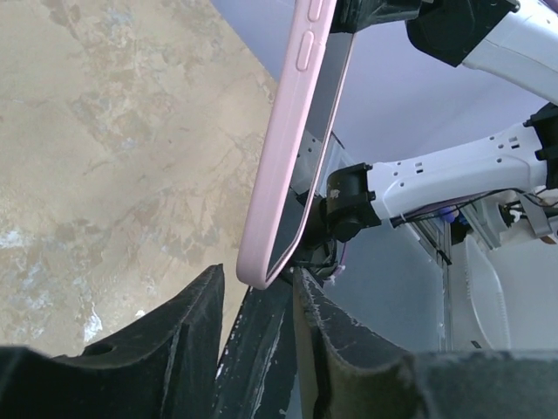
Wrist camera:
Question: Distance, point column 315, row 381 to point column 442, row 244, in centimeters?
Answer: I get 113.5 centimeters.

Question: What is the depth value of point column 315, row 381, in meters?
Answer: Roughly 0.069 meters from the viewpoint.

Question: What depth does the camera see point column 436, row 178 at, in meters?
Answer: Estimated at 0.459 meters.

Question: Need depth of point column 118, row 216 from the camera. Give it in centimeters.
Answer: About 39.1 centimeters.

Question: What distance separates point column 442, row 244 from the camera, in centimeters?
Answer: 109.8 centimeters.

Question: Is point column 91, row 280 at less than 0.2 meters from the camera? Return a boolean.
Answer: false

